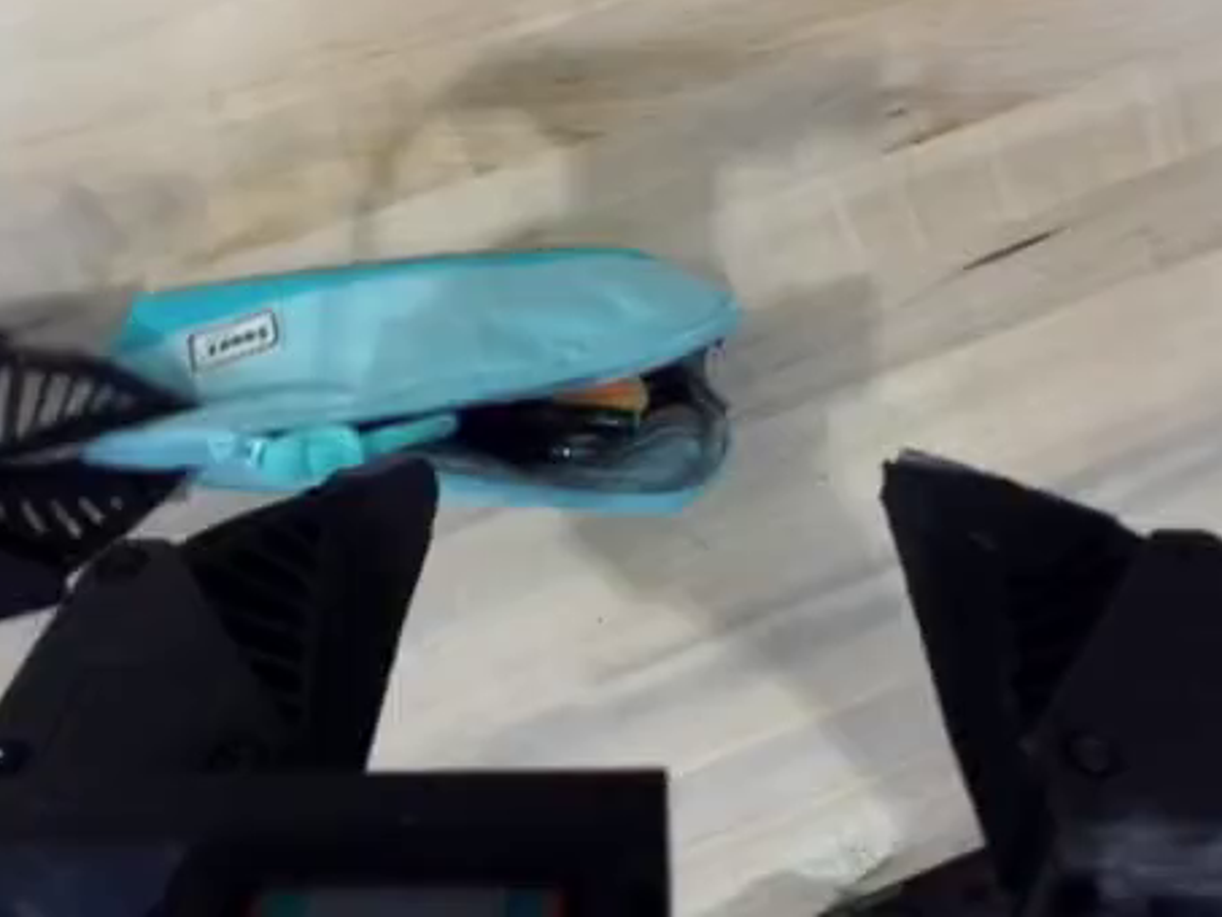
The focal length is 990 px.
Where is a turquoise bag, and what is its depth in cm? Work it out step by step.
Position in the image: (335, 365)
Opposite edges: (112, 350), (707, 385)
Size in the image = sqrt((707 - 112)^2 + (385 - 350)^2) = 596 px
True size ≈ 22.0 cm
Distance = focal length * true size / size in the image = 990 * 22.0 / 596 = 36.5 cm
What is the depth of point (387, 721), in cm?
42.9
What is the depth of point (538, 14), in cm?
39.5
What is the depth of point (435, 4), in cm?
38.8
